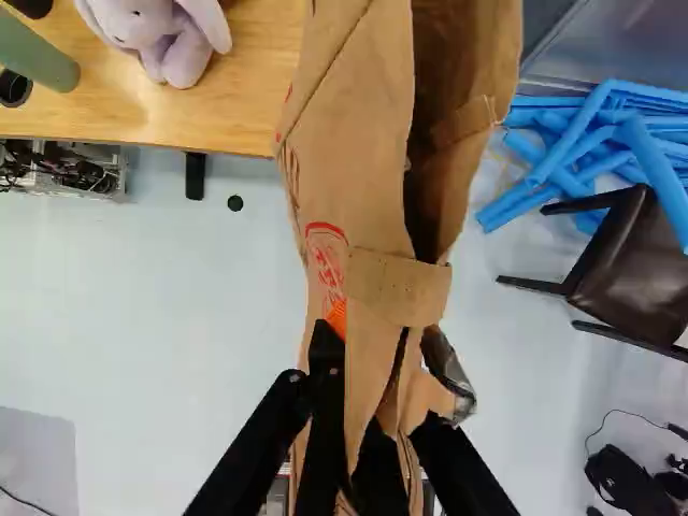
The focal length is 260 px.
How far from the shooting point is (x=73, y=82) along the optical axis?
468mm

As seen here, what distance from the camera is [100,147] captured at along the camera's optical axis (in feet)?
3.181

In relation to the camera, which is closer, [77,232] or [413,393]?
[413,393]

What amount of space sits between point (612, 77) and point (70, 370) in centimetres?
280.6

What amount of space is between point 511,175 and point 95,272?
2033mm

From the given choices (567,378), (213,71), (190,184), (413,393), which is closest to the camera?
(413,393)

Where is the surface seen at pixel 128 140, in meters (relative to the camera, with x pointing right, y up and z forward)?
(-0.440, 0.245, 0.483)

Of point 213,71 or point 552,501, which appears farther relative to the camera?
point 552,501

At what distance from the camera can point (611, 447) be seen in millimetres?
1240

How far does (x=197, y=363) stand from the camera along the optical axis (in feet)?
3.988

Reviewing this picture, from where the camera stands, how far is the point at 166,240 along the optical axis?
118.1cm

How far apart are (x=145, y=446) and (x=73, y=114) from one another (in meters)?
1.493

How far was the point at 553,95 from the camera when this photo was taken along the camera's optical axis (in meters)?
1.128

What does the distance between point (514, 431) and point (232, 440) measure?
1390 mm

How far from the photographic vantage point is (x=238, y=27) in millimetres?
474

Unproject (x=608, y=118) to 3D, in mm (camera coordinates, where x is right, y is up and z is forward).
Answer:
(1026, 597, 994)

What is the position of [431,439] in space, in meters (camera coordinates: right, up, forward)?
(0.030, -0.067, 0.098)

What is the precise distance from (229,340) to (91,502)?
118.6cm

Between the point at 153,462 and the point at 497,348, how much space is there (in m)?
1.796

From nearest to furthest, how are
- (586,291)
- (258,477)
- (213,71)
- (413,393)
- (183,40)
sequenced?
(258,477) < (413,393) < (183,40) < (213,71) < (586,291)

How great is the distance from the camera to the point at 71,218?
116.7 cm

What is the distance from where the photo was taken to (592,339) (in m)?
1.240

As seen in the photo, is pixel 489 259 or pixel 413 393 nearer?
pixel 413 393
